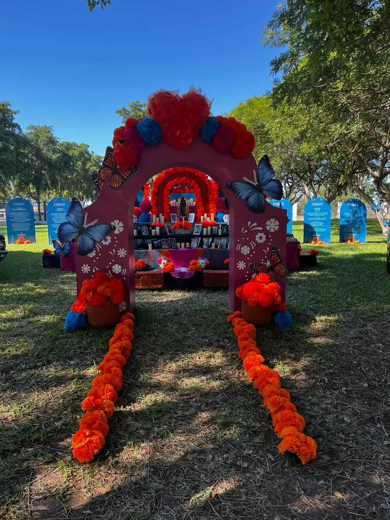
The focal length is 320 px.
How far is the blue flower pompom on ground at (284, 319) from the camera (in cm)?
460.9
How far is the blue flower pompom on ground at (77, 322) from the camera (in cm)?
452.3
